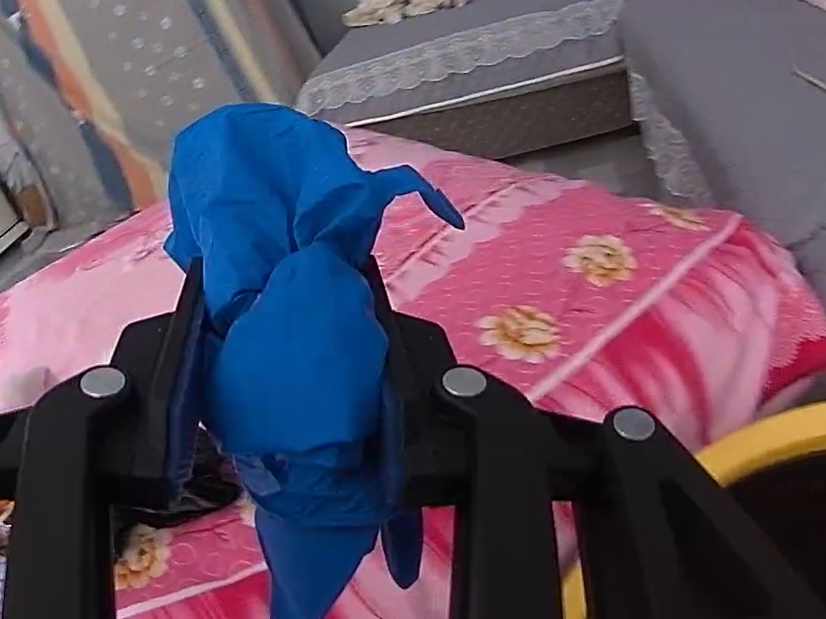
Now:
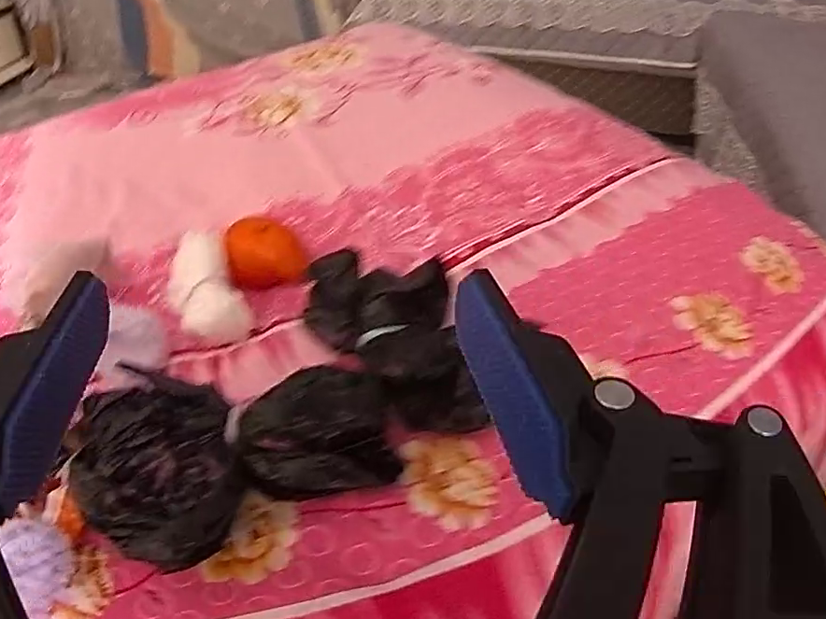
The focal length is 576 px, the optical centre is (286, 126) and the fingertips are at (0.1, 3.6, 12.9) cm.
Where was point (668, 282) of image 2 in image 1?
[482, 304]
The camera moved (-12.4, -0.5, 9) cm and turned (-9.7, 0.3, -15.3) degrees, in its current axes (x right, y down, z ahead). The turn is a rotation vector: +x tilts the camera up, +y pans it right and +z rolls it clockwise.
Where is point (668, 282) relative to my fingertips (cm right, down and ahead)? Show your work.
Same point in image 1: (482, 304)
Lens distortion: too large to triangulate
Depth by eye ~ 26.9 cm
Right of the camera ~ 22.0 cm
Down from the camera ~ 9.0 cm
Offset = (right, down, depth) - fingertips = (22.0, 9.0, 26.9) - (0.1, 3.6, 12.9) = (21.9, 5.4, 14.0) cm
Is that point where the fingertips would close? no
